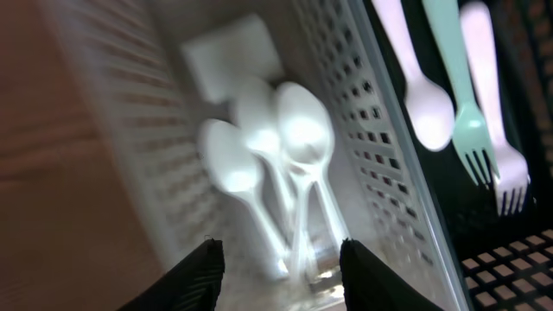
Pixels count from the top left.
finger alignment to the white plastic spoon at pixel [304, 120] (cm; count right and down as positive): (1.8, -1.0)
finger alignment to the white handle at pixel [479, 41] (cm; use signs: + is right and down): (14.0, -5.8)
the white fork at pixel [510, 184] lateral side: right
